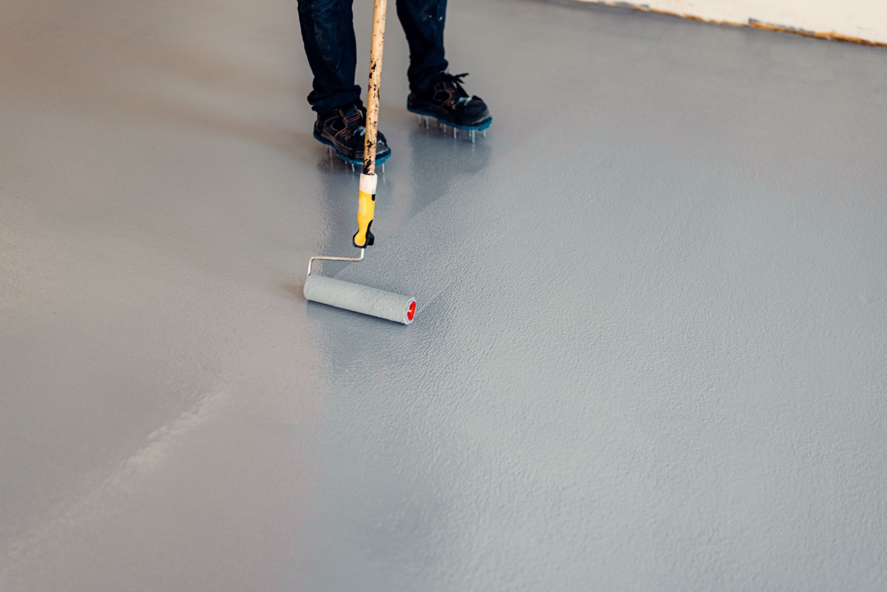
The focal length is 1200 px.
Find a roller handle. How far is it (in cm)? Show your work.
Location: (366, 211)
Edges: (362, 248), (368, 175)
Size in pixels = √((368 - 362)² + (248 - 175)²) = 73 px
Real size ≈ 16.4 cm
Distance from the camera = focal length × real size / size in pixels = 1200 × 16.4 / 73 = 269.6 cm
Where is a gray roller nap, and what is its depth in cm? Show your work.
Location: (359, 298)
Edges: (305, 285), (414, 311)
Size in pixels = √((414 - 305)² + (311 - 285)²) = 112 px
Real size ≈ 24.9 cm
Distance from the camera = focal length × real size / size in pixels = 1200 × 24.9 / 112 = 266.8 cm
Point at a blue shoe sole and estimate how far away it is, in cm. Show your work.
Location: (455, 125)
Edges: (406, 109), (488, 127)
Size in pixels = √((488 - 406)² + (127 - 109)²) = 84 px
Real size ≈ 23.9 cm
Distance from the camera = focal length × real size / size in pixels = 1200 × 23.9 / 84 = 341.4 cm
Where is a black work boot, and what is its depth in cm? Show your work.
Location: (451, 104)
Edges: (410, 92), (492, 118)
Size in pixels = √((492 - 410)² + (118 - 92)²) = 86 px
Real size ≈ 24.5 cm
Distance from the camera = focal length × real size / size in pixels = 1200 × 24.5 / 86 = 341.9 cm
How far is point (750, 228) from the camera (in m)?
3.081
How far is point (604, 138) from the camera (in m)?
3.524
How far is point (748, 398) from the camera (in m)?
2.517
